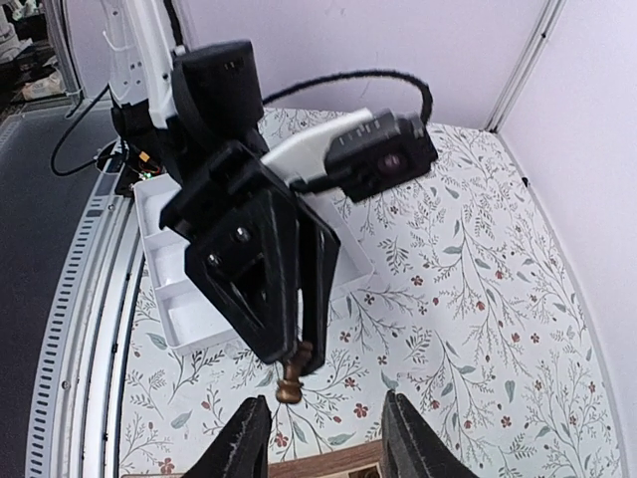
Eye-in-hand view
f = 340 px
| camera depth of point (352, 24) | 58 cm |
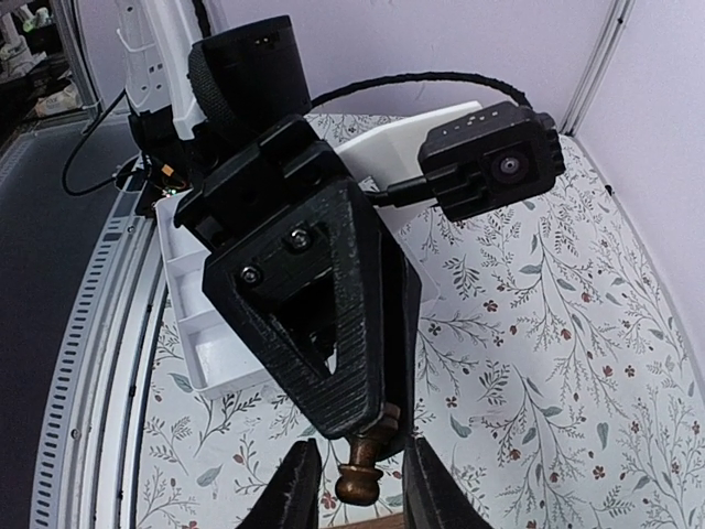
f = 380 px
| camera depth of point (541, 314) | 42 cm |
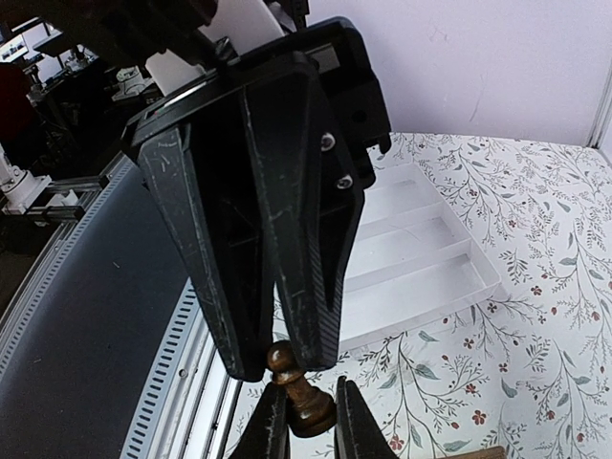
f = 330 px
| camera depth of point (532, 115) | 62 cm |
